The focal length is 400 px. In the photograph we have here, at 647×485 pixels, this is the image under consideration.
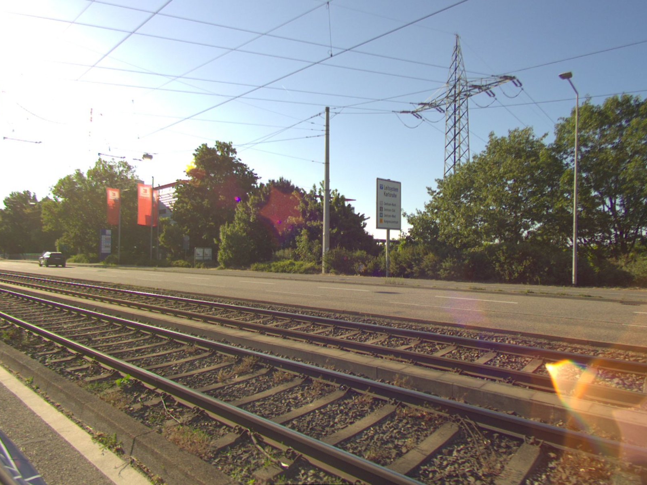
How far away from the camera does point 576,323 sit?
8.61 metres

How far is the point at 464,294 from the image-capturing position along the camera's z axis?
15.9m

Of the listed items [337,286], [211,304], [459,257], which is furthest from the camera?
[459,257]

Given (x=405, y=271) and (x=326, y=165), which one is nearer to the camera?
(x=405, y=271)

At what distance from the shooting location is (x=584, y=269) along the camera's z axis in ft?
60.8

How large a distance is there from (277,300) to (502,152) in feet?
65.2

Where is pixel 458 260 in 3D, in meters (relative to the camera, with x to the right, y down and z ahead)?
(7.10, 0.95, 21.31)

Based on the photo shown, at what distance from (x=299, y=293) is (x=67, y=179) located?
55727mm

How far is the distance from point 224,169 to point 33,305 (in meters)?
36.3

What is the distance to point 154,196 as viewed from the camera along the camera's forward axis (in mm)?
50546

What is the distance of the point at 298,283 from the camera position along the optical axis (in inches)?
853

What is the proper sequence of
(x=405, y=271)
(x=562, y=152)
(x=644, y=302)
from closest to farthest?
(x=644, y=302), (x=405, y=271), (x=562, y=152)

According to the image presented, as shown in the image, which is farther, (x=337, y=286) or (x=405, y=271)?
(x=405, y=271)

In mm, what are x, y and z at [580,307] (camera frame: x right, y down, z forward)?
(7431, 1842, 11746)

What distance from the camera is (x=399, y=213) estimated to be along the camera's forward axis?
2559 cm

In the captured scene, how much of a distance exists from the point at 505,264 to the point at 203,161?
35425mm

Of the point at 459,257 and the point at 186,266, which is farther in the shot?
the point at 186,266

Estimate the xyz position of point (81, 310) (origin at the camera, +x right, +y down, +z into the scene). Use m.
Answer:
(-6.23, 1.70, 10.36)

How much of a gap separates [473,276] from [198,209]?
107 feet

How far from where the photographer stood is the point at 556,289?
16.7 meters

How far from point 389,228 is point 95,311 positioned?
17.6 metres

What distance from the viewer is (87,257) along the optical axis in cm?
5727

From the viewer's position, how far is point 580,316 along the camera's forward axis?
31.8 ft
